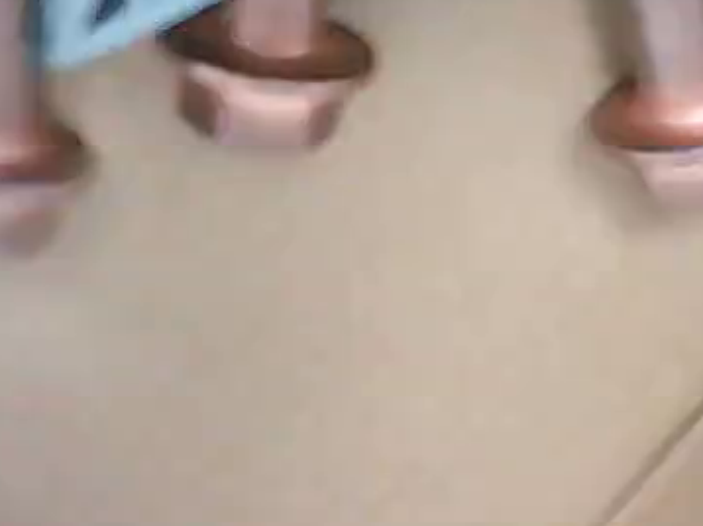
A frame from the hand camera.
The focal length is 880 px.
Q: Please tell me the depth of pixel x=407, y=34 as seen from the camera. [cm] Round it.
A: 10
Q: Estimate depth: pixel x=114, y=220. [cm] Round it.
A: 11
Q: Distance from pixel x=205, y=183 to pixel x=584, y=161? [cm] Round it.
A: 5
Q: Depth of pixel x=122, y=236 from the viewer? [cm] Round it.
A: 11
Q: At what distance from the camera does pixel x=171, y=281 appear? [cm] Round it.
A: 11
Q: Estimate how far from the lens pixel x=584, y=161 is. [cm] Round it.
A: 11
